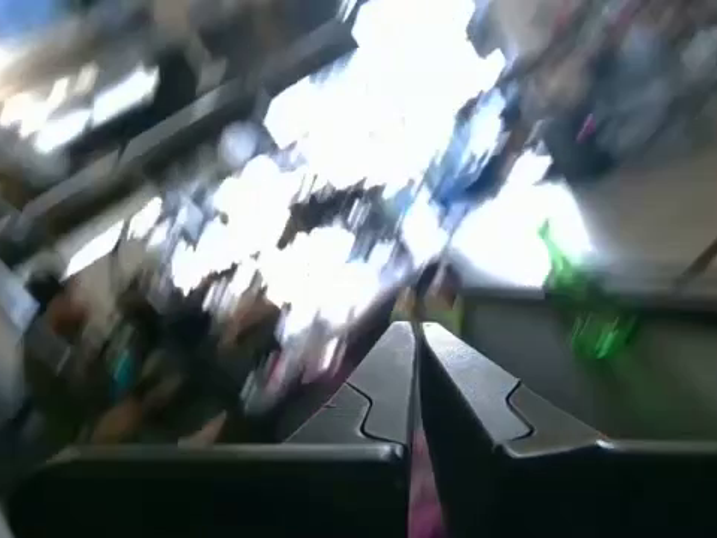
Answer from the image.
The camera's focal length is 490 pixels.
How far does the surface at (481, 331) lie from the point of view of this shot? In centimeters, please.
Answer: Estimated at 62.6 centimeters.
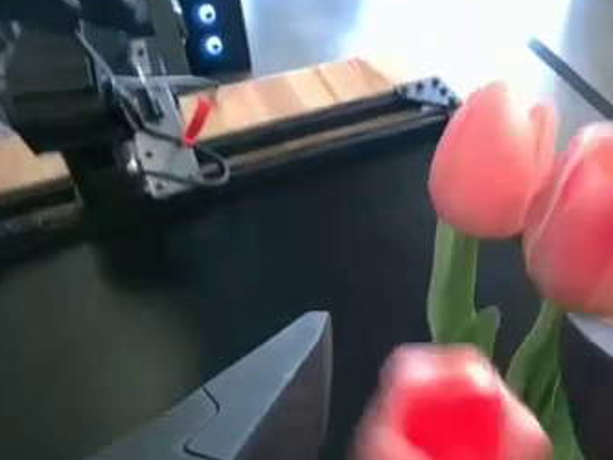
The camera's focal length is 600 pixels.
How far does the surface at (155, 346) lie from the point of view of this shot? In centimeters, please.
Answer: Estimated at 51.0 centimeters.
